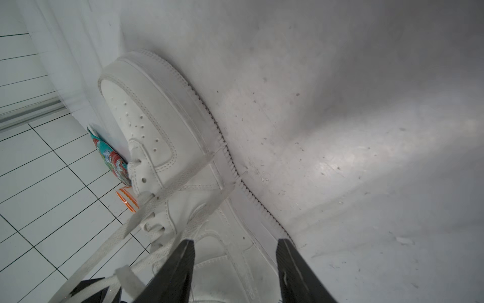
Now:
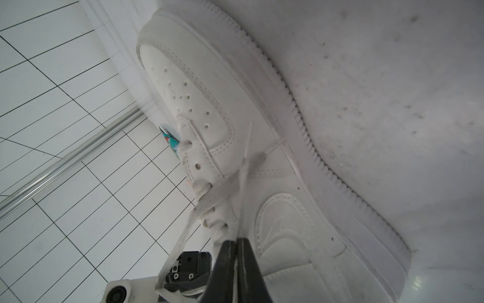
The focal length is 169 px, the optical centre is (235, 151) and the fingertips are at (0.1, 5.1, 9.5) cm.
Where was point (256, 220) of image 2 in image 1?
[187, 223]
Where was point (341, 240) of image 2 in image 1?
[250, 239]
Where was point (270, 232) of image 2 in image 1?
[197, 232]
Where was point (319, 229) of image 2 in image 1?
[234, 231]
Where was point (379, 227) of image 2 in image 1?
[276, 229]
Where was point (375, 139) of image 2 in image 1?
[282, 161]
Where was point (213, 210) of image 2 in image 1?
[153, 216]
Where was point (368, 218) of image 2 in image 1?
[270, 223]
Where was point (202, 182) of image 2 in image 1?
[146, 193]
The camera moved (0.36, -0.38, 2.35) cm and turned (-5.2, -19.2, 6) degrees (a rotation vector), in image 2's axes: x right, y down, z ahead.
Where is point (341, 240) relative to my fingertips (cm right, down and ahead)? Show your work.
Match in image 1: (250, 239)
Lens distortion: small, but non-square pixels can throw off triangulation
Depth ≈ 10.5 cm
Right of the camera ≈ 6.7 cm
Down from the camera ≈ 5.2 cm
From the fingertips = (right, down, depth) − fingertips = (6.7, 5.2, 10.5) − (0.1, 5.1, 9.5) = (6.6, 0.1, 1.0) cm
Is that point where the fingertips would close? no
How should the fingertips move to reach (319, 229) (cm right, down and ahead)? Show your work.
Match in image 1: (234, 231)
Lens distortion: small, but non-square pixels can throw off triangulation
Depth ≈ 10.5 cm
Right of the camera ≈ 5.2 cm
Down from the camera ≈ 4.5 cm
From the fingertips = (right, down, depth) − fingertips = (5.2, 4.5, 10.5) − (0.1, 5.1, 9.5) = (5.1, -0.6, 1.0) cm
Is that point where the fingertips would close? no
